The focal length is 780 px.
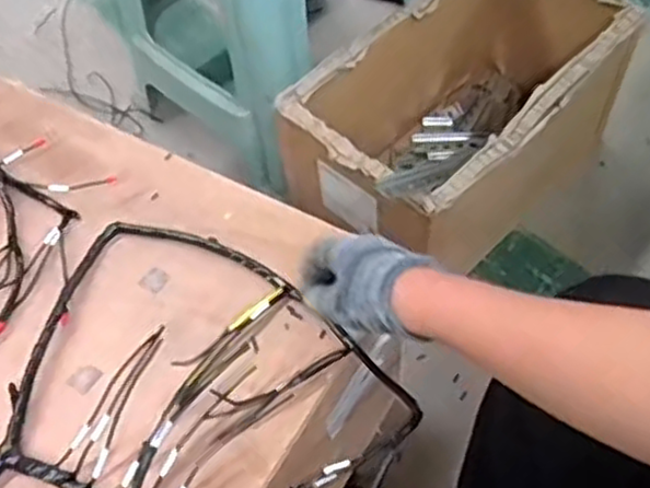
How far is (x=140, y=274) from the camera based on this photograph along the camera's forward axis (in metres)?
0.733

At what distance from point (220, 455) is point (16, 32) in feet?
3.434

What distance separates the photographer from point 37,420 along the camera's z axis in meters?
0.662

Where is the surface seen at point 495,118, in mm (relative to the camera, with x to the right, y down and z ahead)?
(269, -197, 1211)

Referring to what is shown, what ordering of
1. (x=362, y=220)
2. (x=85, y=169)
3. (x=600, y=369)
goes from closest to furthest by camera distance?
(x=600, y=369) < (x=85, y=169) < (x=362, y=220)

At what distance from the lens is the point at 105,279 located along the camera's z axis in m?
0.725

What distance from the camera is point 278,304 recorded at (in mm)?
704

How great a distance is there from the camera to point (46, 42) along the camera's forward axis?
53.82 inches

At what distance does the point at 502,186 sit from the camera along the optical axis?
1.073 meters

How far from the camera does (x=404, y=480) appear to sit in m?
0.908

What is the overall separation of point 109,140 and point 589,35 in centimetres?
66.1

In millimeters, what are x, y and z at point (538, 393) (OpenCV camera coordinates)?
(129, 90, 463)

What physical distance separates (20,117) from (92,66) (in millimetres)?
482

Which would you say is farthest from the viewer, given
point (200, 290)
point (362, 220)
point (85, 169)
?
point (362, 220)

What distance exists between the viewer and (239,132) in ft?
3.569

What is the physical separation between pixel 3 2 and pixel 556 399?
1.350m

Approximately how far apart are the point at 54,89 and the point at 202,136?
0.273 meters

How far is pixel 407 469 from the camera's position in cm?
90.6

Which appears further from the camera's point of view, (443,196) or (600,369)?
(443,196)

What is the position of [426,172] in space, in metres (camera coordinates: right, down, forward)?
(0.115, -0.081, 0.874)

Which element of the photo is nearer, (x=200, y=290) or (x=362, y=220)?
(x=200, y=290)

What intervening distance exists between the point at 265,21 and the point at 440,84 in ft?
1.085
